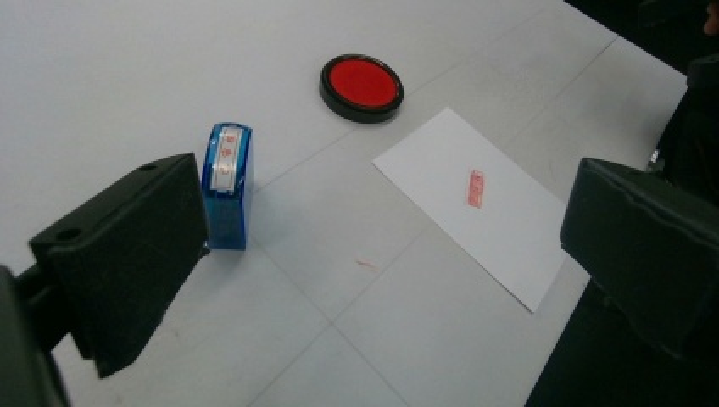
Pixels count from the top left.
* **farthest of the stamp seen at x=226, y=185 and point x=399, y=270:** point x=399, y=270
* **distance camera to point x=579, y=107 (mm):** 379
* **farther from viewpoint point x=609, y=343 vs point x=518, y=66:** point x=518, y=66
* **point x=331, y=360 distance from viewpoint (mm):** 192
